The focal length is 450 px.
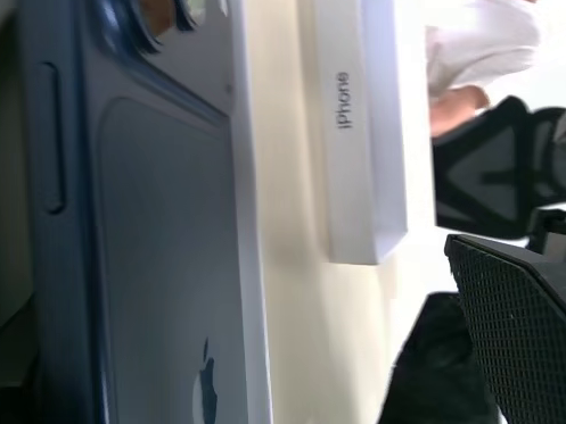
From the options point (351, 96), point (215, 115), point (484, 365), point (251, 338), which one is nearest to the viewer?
point (484, 365)

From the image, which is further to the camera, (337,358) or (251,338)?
(337,358)

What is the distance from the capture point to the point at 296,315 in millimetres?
220

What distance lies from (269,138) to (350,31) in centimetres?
9.0

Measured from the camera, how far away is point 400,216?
32.6 centimetres

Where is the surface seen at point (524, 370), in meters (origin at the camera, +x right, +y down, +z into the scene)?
(0.039, 0.026, 0.075)

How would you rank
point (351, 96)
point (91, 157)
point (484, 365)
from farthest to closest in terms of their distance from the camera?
point (351, 96), point (484, 365), point (91, 157)

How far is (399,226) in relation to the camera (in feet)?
1.07

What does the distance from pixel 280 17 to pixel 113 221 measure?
164 mm

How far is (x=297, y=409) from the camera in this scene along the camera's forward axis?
0.726ft

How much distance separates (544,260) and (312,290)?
164 mm

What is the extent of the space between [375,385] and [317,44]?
0.840 feet

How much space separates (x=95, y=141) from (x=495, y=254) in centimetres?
7.4

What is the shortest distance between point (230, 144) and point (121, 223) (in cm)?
8.6

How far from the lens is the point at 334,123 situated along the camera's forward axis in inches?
9.83

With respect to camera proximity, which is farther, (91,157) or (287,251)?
(287,251)

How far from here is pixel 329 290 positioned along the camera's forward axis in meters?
0.26

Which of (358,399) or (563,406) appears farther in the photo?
(358,399)

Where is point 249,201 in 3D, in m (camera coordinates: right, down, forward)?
(-0.012, -0.004, 0.161)

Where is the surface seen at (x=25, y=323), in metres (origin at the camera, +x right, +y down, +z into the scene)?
(-0.040, 0.017, 0.067)

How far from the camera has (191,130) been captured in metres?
0.10

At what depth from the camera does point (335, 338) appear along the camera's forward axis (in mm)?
271

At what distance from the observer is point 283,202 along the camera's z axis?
207mm
